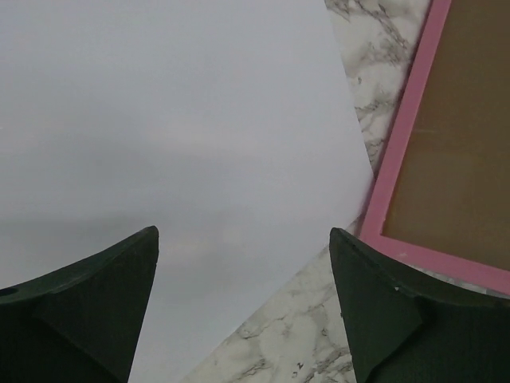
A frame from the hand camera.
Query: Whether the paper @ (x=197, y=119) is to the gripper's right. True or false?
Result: False.
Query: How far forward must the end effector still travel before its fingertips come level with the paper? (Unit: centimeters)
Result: 12.6 centimeters.
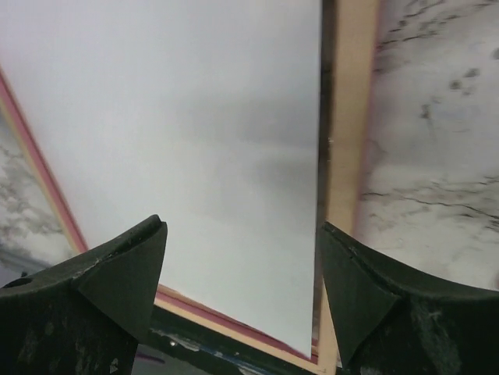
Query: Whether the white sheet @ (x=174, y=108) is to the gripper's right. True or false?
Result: False.
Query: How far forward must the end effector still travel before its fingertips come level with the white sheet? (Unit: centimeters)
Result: 10.6 centimeters.
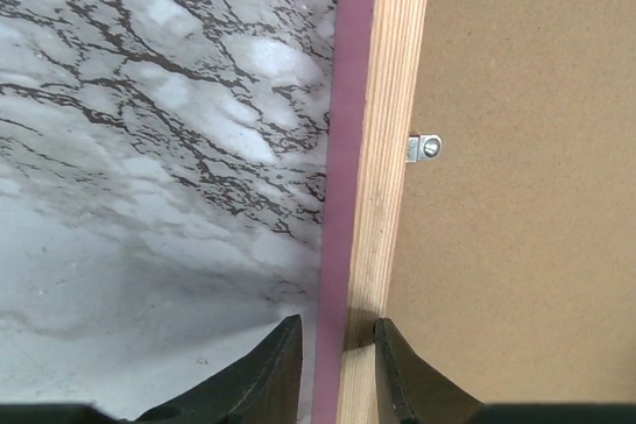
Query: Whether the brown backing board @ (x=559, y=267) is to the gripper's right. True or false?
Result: True.
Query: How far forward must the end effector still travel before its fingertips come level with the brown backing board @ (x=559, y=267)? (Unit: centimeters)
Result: 5.0 centimeters.
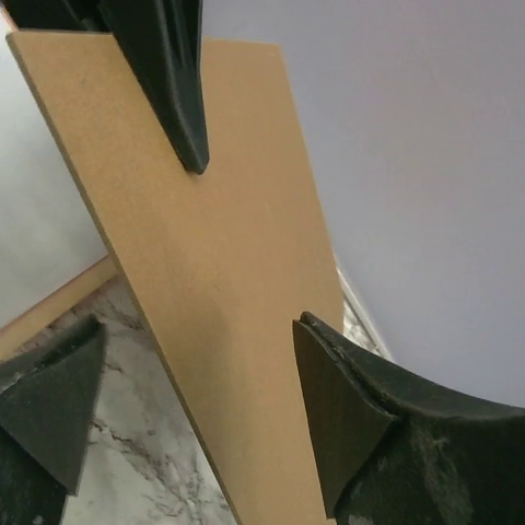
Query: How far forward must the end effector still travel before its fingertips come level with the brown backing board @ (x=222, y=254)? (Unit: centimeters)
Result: 4.1 centimeters.
